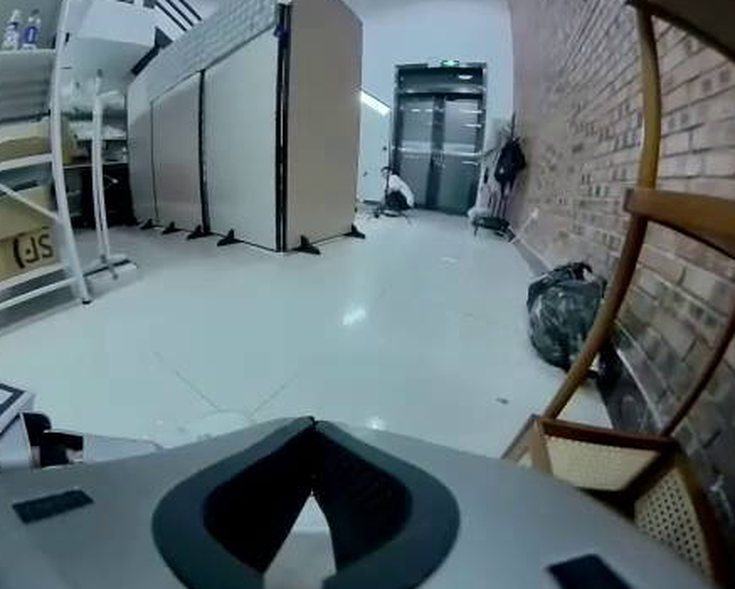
Which is the more faraway one, the spot at pixel x=525, y=403 or the spot at pixel x=475, y=260?

I'd go with the spot at pixel x=475, y=260.

How far from the camera would you say the spot at pixel x=192, y=221 is? A rough figure will do.

Its depth is about 1.7 m.

Is the spot at pixel x=473, y=246 in front of the spot at pixel x=441, y=191, as seen from the camera?

yes

What distance is the spot at pixel x=209, y=91 from the camera at? A rough figure will do.

The camera is 1.3 m from the spot at pixel x=209, y=91.

what is distance of the spot at pixel x=431, y=280 to the camera
A rough figure will do.

It's about 1.3 m away.

